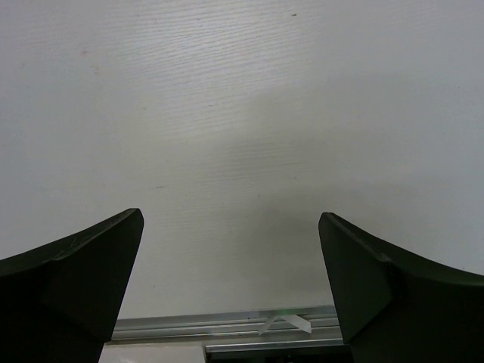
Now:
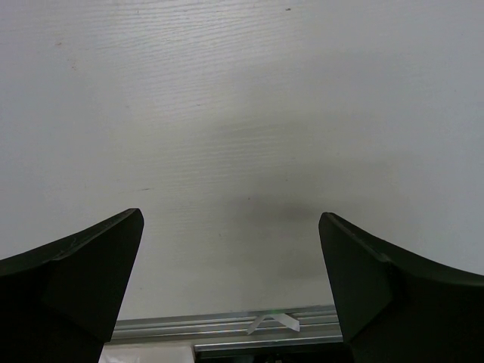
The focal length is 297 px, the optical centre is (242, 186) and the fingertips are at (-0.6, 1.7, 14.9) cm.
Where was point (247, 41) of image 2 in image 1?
[256, 45]
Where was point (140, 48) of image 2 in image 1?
[157, 54]
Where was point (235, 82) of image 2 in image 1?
[245, 83]
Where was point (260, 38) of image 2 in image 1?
[268, 42]
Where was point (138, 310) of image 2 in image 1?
[151, 308]
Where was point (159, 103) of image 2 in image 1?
[173, 106]
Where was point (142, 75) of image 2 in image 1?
[158, 79]
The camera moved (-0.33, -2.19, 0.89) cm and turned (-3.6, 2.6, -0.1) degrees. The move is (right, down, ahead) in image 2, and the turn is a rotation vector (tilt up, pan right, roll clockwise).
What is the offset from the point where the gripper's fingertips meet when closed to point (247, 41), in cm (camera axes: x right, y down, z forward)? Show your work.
Match in image 1: (256, 45)
Lens distortion: small
Corrected for the turn = (256, 45) rotated by (3.6, -2.6, 0.1) degrees = (243, 22)
Shift in y = 22 - 41 = -19 px
Pixels from centre = 22 - 186 = -164 px
Depth = (focal length · move down - pixels from centre · move ahead) / shift = (297 · (-2.19) - (-164) · 0.89) / (-19) = (-650.43 - (-145.96)) / (-19) = -504.47 / (-19) = 26.6 cm
Right of the camera = (x - centre x) · depth / focal length = (247 - 242) · 26.6 / 297 = 0.4 cm
Down from the camera = (y - centre y) · depth / focal length = (41 - 186) · 26.6 / 297 = -13.0 cm
From the fingertips = (right, down, depth) - fingertips = (0.4, -13.0, 26.6) - (-0.6, 1.7, 14.9) = (1.0, -14.7, 11.7) cm
Between the fingers? no
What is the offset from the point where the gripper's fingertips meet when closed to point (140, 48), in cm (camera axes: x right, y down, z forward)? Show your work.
Match in image 1: (157, 54)
Lens distortion: small
Corrected for the turn = (157, 54) rotated by (3.6, -2.6, 0.1) degrees = (140, 29)
Shift in y = 29 - 48 = -19 px
Pixels from centre = 29 - 186 = -157 px
Depth = (focal length · move down - pixels from centre · move ahead) / shift = (297 · (-2.19) - (-157) · 0.89) / (-19) = (-650.43 - (-139.73)) / (-19) = -510.7 / (-19) = 26.9 cm
Right of the camera ≈ -9.3 cm
Down from the camera ≈ -12.6 cm
From the fingertips = (right, down, depth) - fingertips = (-9.3, -12.6, 26.9) - (-0.6, 1.7, 14.9) = (-8.7, -14.3, 12.0) cm
Between the fingers? no
